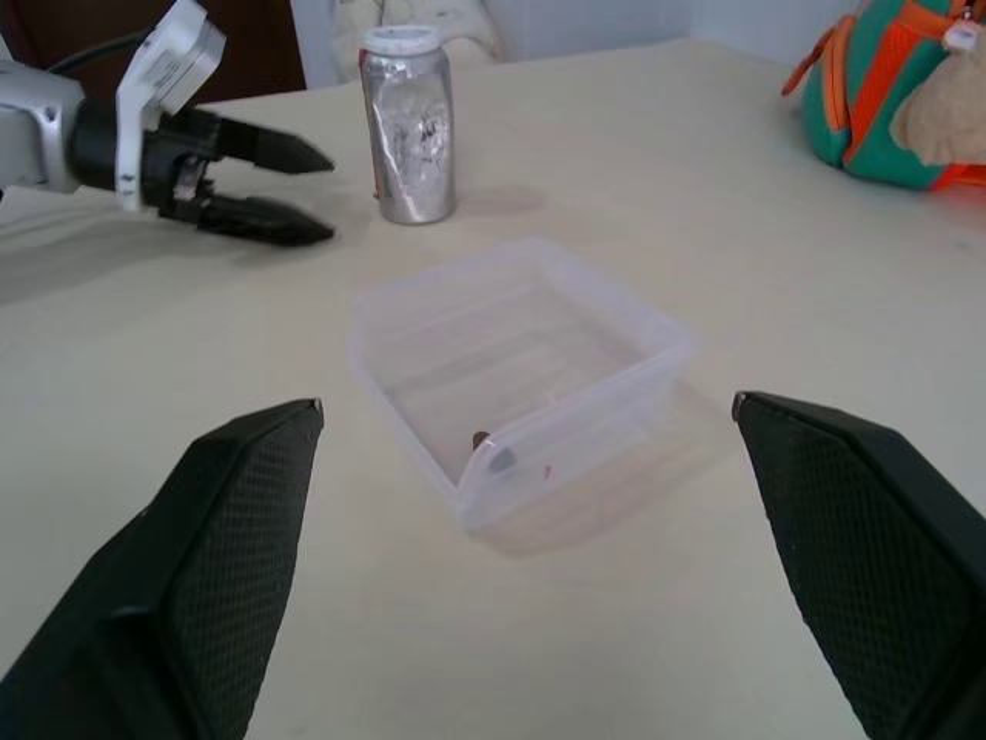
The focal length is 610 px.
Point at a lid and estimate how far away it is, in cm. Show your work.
Location: (389, 39)
Endpoints: (364, 40), (441, 40)
Span in the image = 441 - 364 = 77 px
Real span ≈ 4.4 cm
Depth = focal length * real span / span in the image = 610 * 4.4 / 77 = 34.9 cm
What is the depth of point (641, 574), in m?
0.20
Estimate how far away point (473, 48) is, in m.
1.10
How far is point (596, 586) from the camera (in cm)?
19.5
